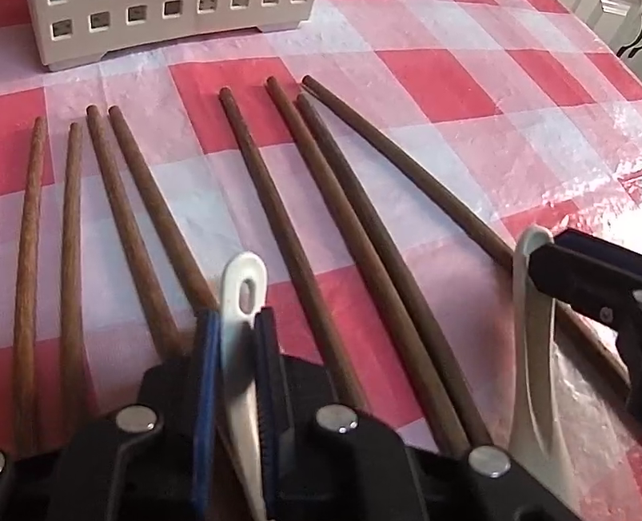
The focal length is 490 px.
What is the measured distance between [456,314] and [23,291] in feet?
0.47

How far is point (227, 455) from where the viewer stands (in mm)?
124

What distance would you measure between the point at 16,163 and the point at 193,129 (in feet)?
0.23

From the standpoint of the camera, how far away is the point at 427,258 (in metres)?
0.18

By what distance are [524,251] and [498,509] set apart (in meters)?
0.13

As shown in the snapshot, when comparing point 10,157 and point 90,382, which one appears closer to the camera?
point 90,382

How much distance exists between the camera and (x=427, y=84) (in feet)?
0.81

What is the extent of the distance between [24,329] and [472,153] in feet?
0.66

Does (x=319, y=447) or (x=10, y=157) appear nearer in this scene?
(x=319, y=447)

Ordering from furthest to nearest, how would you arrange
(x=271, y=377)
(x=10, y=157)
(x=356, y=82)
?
(x=356, y=82), (x=10, y=157), (x=271, y=377)

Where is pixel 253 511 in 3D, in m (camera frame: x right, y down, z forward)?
(-0.015, 0.066, 0.117)

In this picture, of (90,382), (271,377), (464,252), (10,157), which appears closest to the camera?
(271,377)

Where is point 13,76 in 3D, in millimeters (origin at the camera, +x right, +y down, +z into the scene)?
(-134, -80, 175)

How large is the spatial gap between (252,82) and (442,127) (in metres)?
0.09

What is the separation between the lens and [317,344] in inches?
5.98

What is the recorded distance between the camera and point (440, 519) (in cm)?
7.4

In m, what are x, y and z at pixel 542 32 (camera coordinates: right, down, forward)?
(0.187, -0.175, 0.341)

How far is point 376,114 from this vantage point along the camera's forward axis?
22.0cm

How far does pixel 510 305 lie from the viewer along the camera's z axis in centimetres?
18.3

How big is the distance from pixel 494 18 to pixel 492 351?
0.27 metres

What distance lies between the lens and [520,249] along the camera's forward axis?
0.17m

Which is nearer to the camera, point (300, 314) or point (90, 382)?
point (90, 382)

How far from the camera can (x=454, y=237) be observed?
19.2 cm
